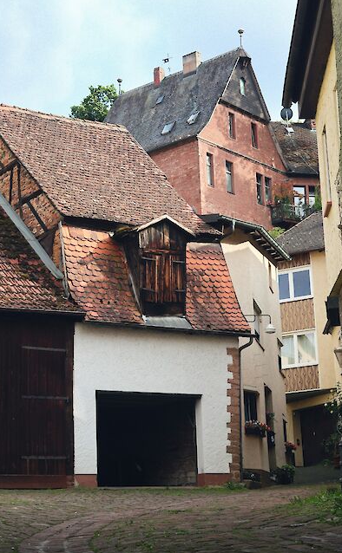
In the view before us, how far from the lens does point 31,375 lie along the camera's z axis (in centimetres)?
2365

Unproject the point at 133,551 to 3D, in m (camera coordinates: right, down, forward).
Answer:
(-0.36, 2.63, 10.63)

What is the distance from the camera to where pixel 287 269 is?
4428 cm

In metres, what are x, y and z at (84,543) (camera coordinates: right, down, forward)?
(-0.92, 2.85, 11.88)

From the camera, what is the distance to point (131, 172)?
99.1 ft

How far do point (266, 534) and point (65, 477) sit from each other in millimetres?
12995

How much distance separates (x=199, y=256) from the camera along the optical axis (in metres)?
28.2

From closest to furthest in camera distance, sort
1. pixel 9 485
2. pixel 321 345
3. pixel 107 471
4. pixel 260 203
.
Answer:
pixel 9 485, pixel 107 471, pixel 321 345, pixel 260 203

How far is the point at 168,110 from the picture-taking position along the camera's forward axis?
58.0 m

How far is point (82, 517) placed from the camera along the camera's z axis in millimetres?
15529

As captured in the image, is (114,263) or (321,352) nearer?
(114,263)

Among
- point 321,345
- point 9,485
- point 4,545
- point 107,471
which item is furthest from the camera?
point 321,345

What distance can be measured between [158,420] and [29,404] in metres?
5.21

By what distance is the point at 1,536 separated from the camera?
12349mm

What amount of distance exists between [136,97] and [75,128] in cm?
3115

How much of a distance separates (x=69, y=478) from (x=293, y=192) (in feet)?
129

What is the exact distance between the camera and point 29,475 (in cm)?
2317

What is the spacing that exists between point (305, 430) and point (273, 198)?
1838cm

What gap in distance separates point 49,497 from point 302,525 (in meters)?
9.27

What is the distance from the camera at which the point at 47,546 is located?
38.4 feet

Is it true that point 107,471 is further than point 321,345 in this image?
No

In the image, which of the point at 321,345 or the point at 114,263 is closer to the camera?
the point at 114,263

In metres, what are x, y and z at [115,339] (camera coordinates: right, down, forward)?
(-1.25, 1.43, 25.23)
